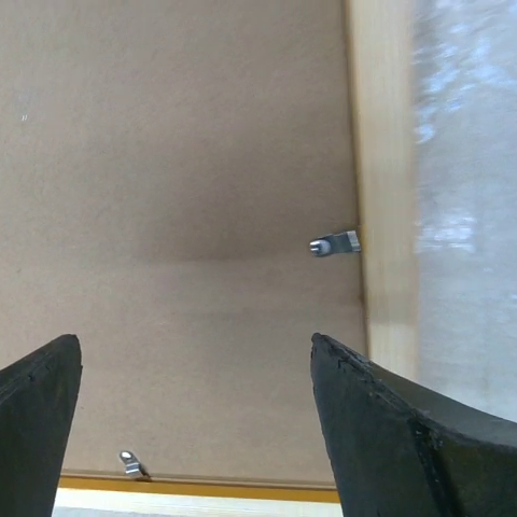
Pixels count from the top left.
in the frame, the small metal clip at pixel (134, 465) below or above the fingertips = Below.
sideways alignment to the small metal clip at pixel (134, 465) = 3 cm left.
